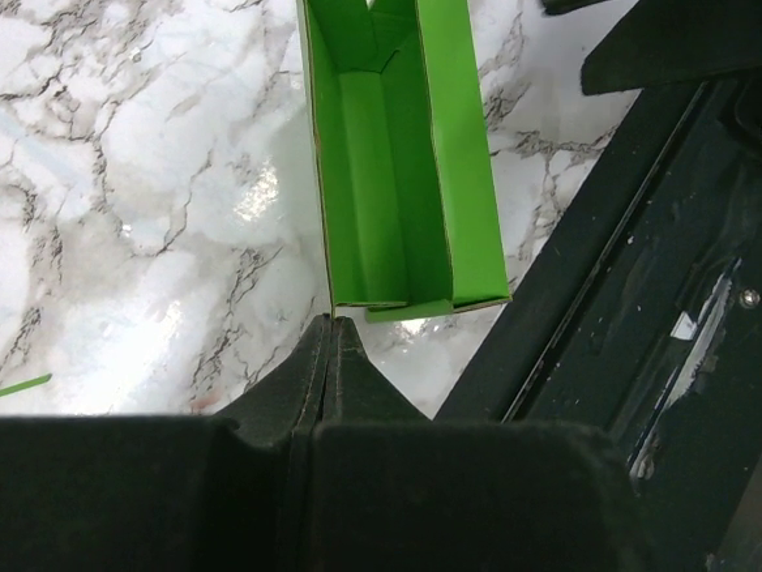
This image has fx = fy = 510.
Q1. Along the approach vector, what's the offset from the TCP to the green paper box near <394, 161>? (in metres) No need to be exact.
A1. 0.11

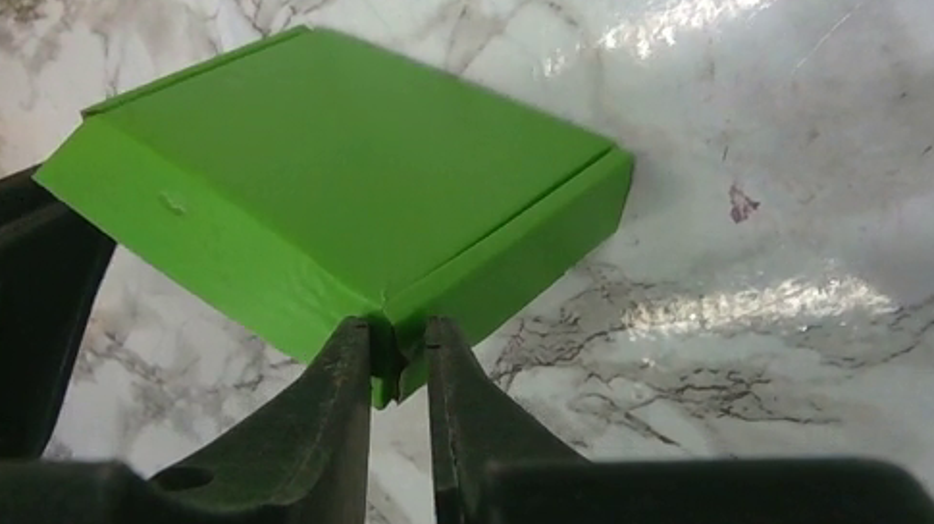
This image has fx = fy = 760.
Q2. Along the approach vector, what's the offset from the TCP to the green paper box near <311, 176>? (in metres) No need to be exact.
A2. 0.05

